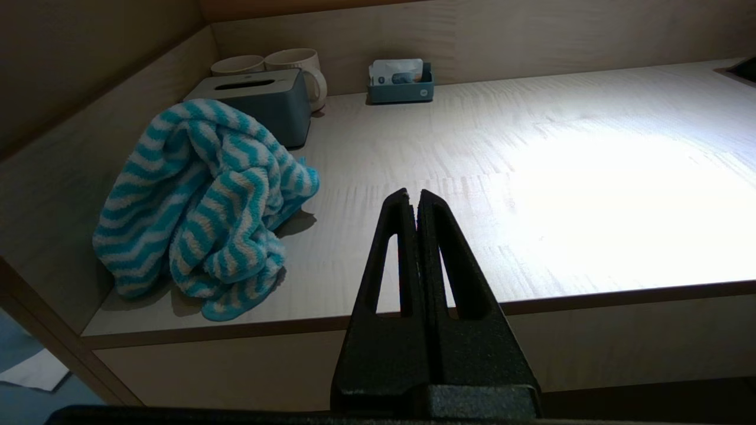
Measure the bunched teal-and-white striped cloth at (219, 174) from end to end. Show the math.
Physical size: about 15.8 cm
Edges: (177, 285), (243, 113)
Size in pixels = sqrt((243 - 177)^2 + (285 - 113)^2) = 184 px
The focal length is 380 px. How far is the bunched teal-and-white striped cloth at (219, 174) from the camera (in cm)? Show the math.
Distance = focal length * physical size / size in pixels = 380 * 15.8 / 184 = 32.6 cm
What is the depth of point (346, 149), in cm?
55.5
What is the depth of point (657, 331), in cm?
35.3
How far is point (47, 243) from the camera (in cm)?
30.5
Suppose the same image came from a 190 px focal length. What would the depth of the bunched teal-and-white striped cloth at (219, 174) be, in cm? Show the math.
Distance = focal length * physical size / size in pixels = 190 * 15.8 / 184 = 16.3 cm
